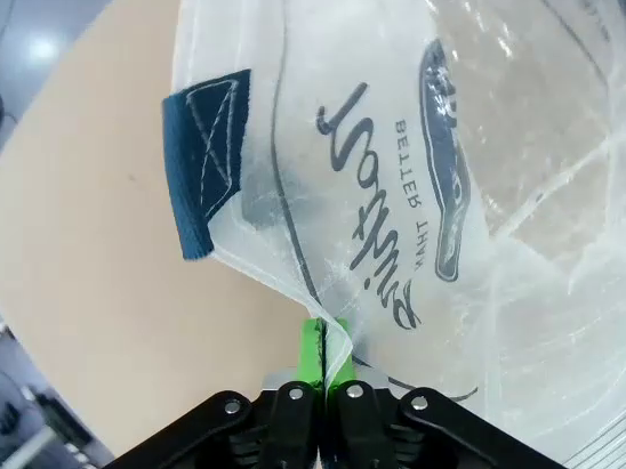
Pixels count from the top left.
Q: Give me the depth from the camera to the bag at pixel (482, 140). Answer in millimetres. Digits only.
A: 311
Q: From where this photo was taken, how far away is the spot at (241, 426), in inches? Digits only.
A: 3.9
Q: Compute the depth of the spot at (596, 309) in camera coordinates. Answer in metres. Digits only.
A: 0.332
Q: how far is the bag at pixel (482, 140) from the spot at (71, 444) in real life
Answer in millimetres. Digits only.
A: 2342
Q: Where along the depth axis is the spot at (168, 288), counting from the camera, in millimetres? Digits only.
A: 406
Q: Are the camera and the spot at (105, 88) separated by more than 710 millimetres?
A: No.
